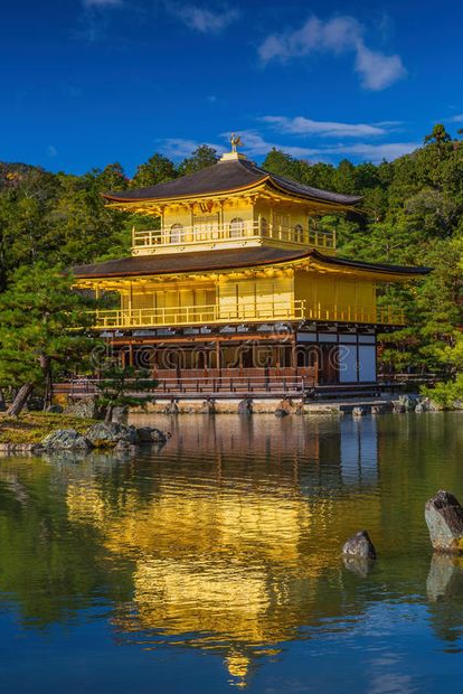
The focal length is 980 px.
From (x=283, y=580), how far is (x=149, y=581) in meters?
1.64

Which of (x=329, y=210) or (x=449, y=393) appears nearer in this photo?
(x=449, y=393)

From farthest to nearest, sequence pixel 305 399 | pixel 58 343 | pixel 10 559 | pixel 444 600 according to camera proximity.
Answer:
pixel 305 399 → pixel 58 343 → pixel 10 559 → pixel 444 600

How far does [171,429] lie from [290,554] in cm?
2310

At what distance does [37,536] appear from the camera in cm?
1490

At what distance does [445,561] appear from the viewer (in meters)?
12.9

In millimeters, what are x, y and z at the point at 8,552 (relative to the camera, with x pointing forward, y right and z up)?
(13862, -3156, -2903)

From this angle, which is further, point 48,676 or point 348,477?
point 348,477

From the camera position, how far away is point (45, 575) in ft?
40.9

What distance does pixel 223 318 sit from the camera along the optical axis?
167 feet

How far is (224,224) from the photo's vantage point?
182 feet

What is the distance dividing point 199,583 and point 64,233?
61.2 m

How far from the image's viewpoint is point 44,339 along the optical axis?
28360mm

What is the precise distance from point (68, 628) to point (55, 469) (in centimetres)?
1294

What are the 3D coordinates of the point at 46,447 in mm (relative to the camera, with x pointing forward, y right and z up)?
(26867, -5074, -2744)

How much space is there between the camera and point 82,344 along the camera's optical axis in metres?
28.5

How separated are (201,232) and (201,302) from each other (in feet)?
13.4

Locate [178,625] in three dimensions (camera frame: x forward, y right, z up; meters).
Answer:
(10.28, -0.56, -2.91)

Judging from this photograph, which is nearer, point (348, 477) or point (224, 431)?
point (348, 477)

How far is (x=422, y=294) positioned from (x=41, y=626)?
149 feet

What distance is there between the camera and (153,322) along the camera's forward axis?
53.7 m

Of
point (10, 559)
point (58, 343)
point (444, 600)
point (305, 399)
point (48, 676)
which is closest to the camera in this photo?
point (48, 676)

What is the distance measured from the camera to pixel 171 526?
15.5 m
